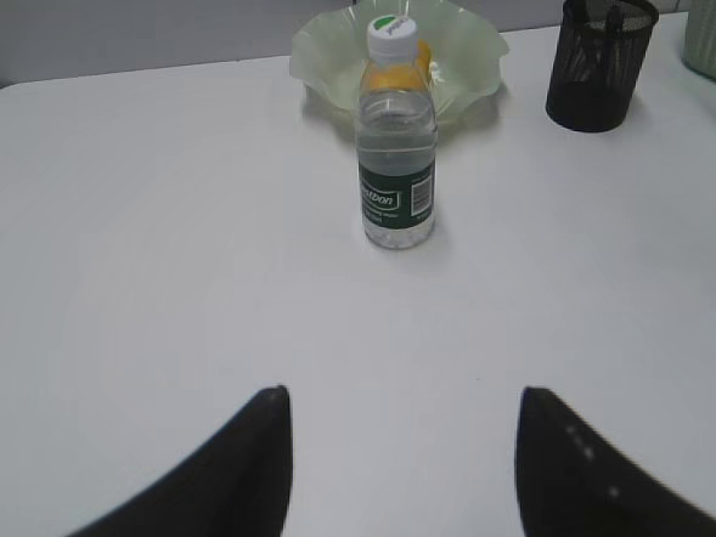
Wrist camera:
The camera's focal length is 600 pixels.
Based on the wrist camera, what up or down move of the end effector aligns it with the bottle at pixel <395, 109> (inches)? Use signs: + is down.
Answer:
-1.2
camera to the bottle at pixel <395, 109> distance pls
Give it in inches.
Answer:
15.5
